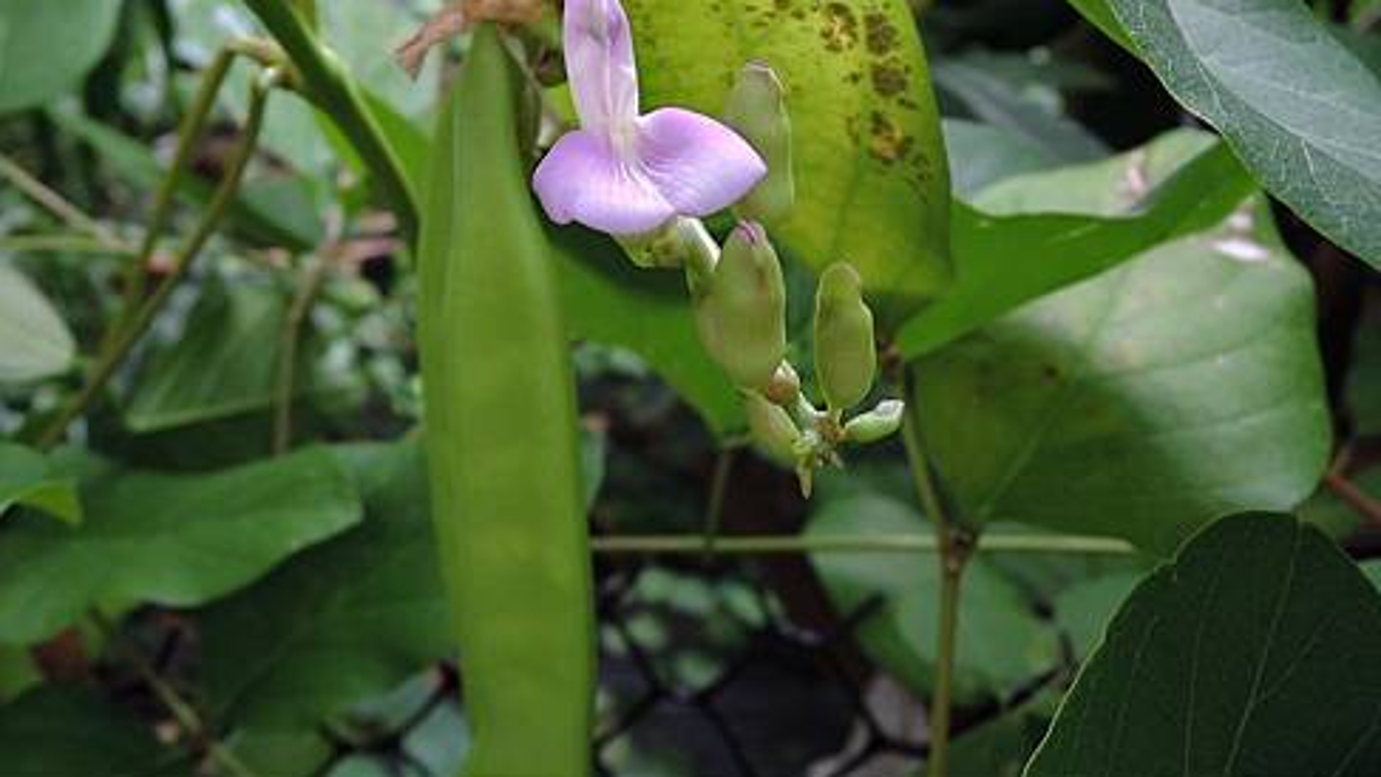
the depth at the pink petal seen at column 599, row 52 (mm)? 264
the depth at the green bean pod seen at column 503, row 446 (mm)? 261
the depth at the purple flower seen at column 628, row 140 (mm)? 264
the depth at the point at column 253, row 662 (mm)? 401
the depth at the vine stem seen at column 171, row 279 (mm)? 371
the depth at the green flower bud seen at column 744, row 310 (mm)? 260
